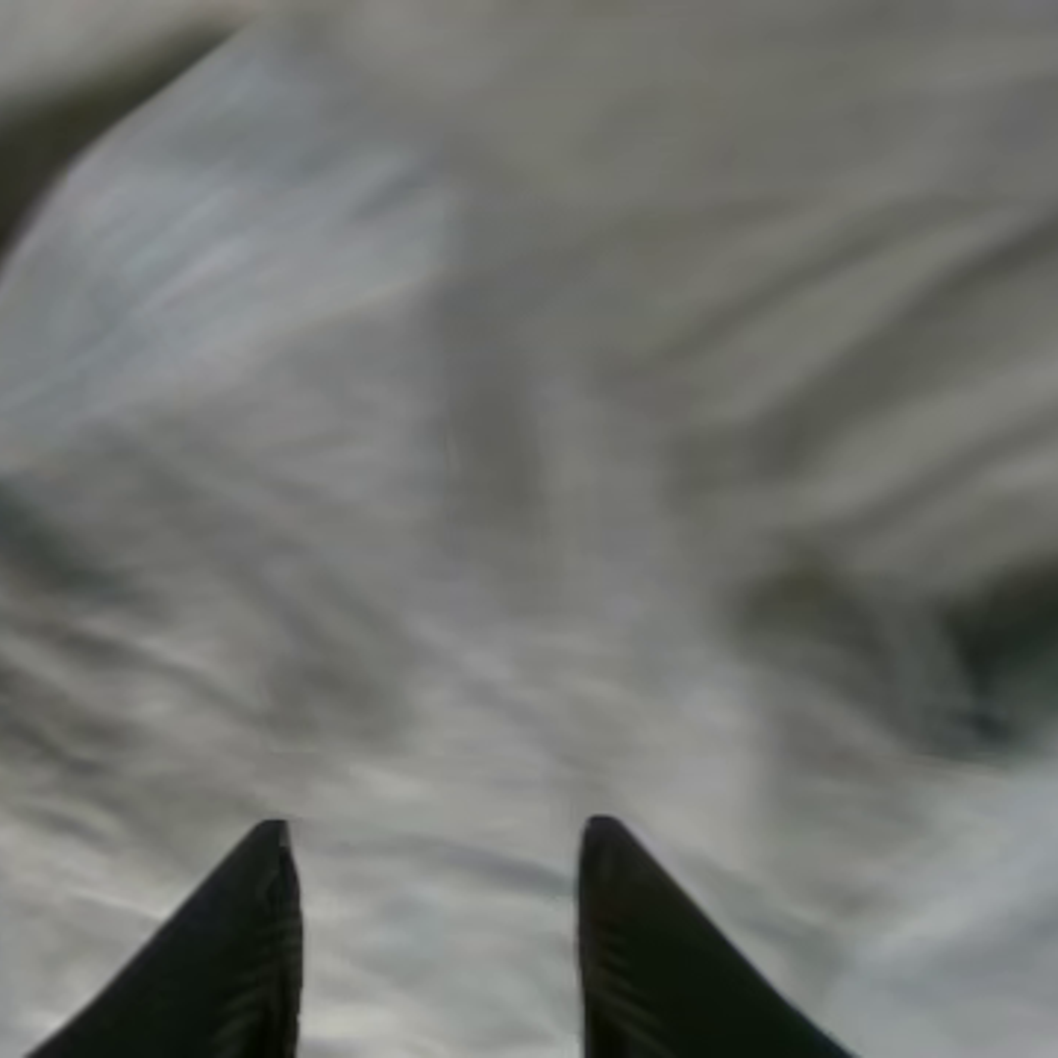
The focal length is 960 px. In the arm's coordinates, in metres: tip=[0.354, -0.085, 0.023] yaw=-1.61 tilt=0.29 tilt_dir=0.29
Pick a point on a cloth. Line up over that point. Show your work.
Cloth: pixel (656, 415)
Where the gripper would land: (461, 745)
Error right in the picture: about 0.022 m
Error up in the picture: about 0.043 m
Picture right, in the arm's axes = (cos(yaw), sin(yaw)) = (cos(-1.61), sin(-1.61)) = (-0.039, -0.999)
Picture up, in the arm's axes = (-sin(yaw), cos(yaw)) = (0.999, -0.039)
Move = error right * picture right + error up * picture up = 0.022 * (-0.039, -0.999) + 0.043 * (0.999, -0.039) = (0.042, -0.024) m
New position = tip + move = (0.354, -0.085) + (0.042, -0.024) = (0.396, -0.109) m
Distance to move = sqrt(0.042^2 + (-0.024)^2) = 0.048 m
Lined up before the move (within 0.02 m)? 0.048 >= 0.02, so no
